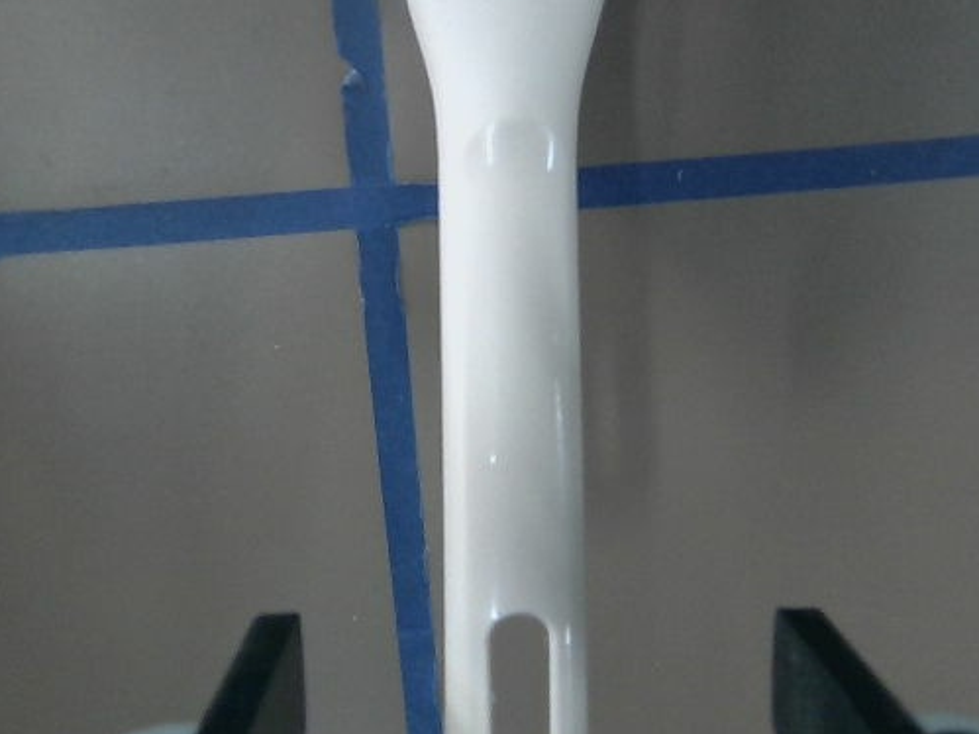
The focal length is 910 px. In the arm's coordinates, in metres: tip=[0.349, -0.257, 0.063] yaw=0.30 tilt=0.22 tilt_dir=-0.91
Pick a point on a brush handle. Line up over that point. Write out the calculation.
Brush handle: pixel (513, 434)
Where the gripper would land: (536, 648)
Error right in the image ≈ -0.004 m
Error up in the image ≈ 0.041 m
Image right, in the arm's axes = (cos(yaw), sin(yaw)) = (cos(0.30), sin(0.30)) = (0.955, 0.296)
Image up, in the arm's axes = (-sin(yaw), cos(yaw)) = (-0.296, 0.955)
Move = error right × image right + error up × image up = -0.004 × (0.955, 0.296) + 0.041 × (-0.296, 0.955) = (-0.016, 0.038) m
New position = tip + move = (0.349, -0.257) + (-0.016, 0.038) = (0.333, -0.219) m
Length of the move = √((-0.016)² + 0.038²) = 0.041 m
Lined up already (within 0.02 m)? 0.041 ≥ 0.02, so no
